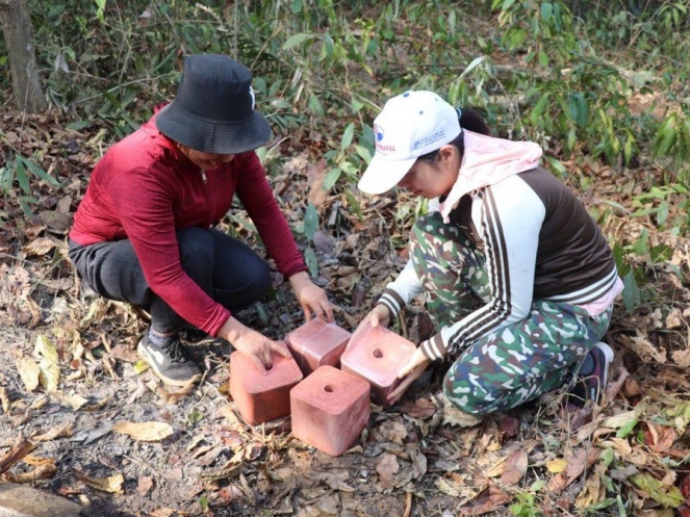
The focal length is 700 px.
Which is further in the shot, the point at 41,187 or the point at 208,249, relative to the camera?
the point at 41,187

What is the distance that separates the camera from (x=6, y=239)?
9.72ft

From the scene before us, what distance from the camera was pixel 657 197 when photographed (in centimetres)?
327

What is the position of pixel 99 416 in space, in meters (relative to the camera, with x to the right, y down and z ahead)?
(-0.83, 0.53, 2.36)

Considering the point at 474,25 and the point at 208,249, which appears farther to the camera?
the point at 474,25

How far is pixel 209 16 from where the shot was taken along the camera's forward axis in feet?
14.0

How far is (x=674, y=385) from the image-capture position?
2431 millimetres

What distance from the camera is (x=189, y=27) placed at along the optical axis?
391cm

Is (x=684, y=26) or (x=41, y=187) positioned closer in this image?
(x=41, y=187)

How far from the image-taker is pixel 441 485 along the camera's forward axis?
216cm

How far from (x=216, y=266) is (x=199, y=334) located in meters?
0.35

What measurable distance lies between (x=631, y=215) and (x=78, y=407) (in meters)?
2.48

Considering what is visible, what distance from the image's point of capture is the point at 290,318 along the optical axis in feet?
9.29

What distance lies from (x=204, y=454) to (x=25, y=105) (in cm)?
230

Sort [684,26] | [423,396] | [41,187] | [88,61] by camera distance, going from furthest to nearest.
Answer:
[684,26], [88,61], [41,187], [423,396]

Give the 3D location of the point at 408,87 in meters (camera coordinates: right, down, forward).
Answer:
(0.39, -1.06, 4.33)

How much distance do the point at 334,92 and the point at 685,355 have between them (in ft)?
7.63

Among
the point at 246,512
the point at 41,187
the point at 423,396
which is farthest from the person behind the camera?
the point at 41,187

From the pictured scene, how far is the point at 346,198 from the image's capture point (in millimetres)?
3393

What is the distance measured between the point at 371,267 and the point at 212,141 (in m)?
1.25

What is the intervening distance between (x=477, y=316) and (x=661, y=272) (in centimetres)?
114

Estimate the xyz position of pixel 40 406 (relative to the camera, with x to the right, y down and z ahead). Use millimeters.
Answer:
(-1031, 499, 2366)

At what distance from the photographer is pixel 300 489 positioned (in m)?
2.12
